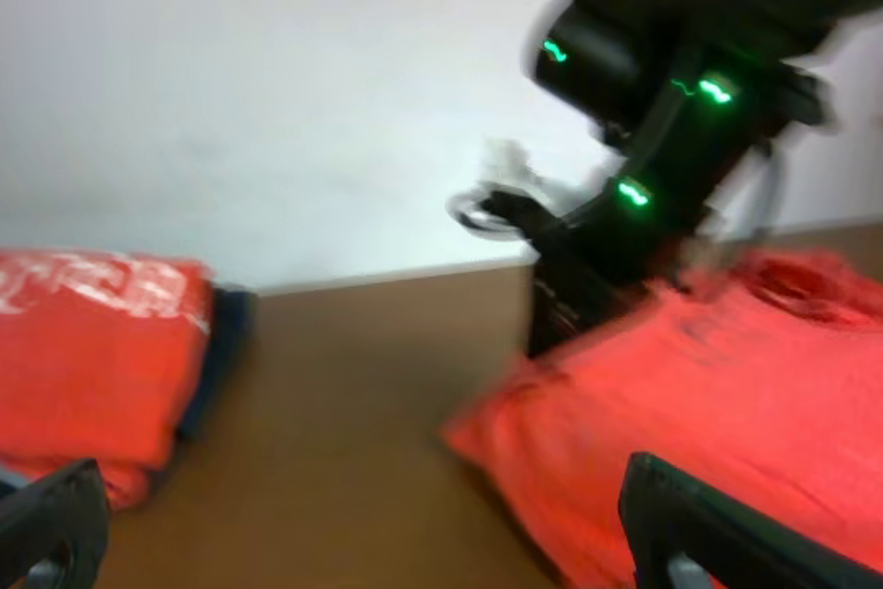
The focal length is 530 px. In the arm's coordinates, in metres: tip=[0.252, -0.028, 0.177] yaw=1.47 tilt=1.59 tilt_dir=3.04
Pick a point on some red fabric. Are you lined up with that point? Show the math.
Red fabric: at (41, 367)
Going straight down, the gripper lands: below the picture
Gap right in the picture ≈ -0.212 m
Gap up in the picture ≈ 0.215 m
Picture right, in the arm's axes = (cos(yaw), sin(yaw)) = (cos(1.47), sin(1.47)) = (0.101, 0.995)
Picture up, in the arm's axes = (-sin(yaw), cos(yaw)) = (-0.995, 0.101)
Move = gap right × picture right + gap up × picture up = -0.212 × (0.101, 0.995) + 0.215 × (-0.995, 0.101) = (-0.235, -0.189) m
Target = tip + move = (0.252, -0.028) + (-0.235, -0.189) = (0.017, -0.217) m
Distance to move = √((-0.235)² + (-0.189)²) = 0.302 m
Lined up (within 0.02 m)? 0.302 ≥ 0.02, so no
